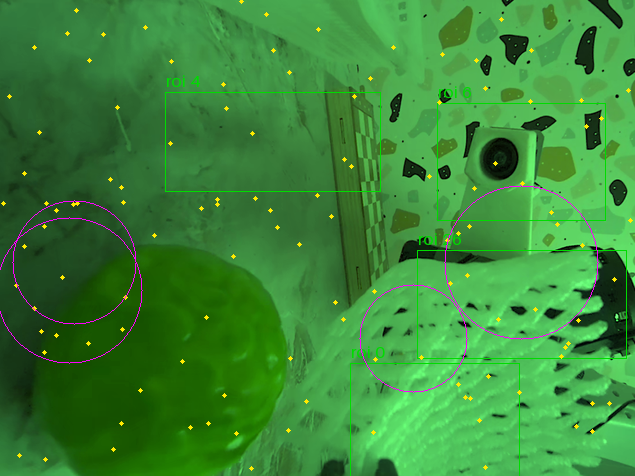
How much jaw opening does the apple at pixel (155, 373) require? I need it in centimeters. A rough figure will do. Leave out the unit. 6
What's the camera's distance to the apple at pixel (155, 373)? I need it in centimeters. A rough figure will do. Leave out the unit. 10
